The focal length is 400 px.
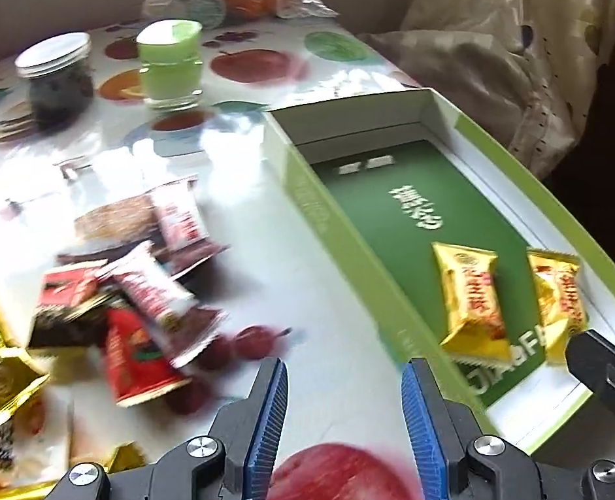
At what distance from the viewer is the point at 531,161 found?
0.562m

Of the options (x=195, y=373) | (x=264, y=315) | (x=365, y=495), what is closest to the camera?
(x=365, y=495)

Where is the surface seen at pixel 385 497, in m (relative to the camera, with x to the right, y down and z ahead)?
(0.032, 0.106, 0.147)

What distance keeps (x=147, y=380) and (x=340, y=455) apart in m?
0.090

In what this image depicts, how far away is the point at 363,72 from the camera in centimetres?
38.1

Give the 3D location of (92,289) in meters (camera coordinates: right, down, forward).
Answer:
(-0.111, 0.019, 0.186)

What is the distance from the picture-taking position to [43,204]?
0.232m

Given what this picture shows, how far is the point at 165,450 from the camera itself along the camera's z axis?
151 mm

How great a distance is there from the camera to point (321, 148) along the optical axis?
11.13 inches

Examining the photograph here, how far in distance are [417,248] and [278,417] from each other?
0.524ft

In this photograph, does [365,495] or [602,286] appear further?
[602,286]

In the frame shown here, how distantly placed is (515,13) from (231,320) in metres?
0.643

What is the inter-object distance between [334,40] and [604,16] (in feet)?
1.479

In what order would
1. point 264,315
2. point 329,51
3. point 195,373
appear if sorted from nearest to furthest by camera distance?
1. point 195,373
2. point 264,315
3. point 329,51

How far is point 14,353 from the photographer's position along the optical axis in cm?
14.9

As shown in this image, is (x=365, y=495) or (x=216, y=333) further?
(x=216, y=333)

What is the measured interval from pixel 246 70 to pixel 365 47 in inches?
6.14

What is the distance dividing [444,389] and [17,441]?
20.0cm

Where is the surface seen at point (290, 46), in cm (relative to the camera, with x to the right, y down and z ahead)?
(-2.3, -22.8, 41.0)

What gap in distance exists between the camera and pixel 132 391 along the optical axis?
0.150m

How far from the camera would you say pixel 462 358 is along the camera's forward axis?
0.180 meters

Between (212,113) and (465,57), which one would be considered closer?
(212,113)

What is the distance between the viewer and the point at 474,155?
0.282 m
